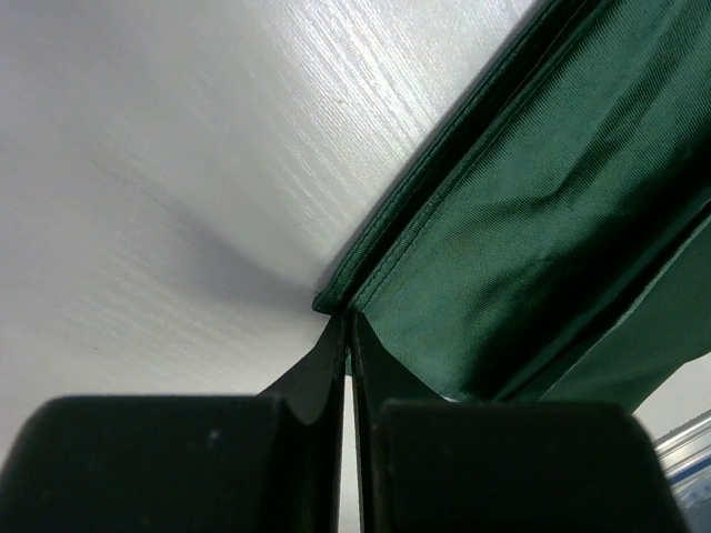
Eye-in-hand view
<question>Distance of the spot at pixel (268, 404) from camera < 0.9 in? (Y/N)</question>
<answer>N</answer>
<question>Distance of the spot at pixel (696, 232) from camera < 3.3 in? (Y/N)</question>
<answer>N</answer>
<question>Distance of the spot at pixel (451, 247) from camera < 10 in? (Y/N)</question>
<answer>Y</answer>
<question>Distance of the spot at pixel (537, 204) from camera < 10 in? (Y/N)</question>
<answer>Y</answer>
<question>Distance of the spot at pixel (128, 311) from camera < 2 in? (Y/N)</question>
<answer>N</answer>
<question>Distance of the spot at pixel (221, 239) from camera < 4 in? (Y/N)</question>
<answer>N</answer>
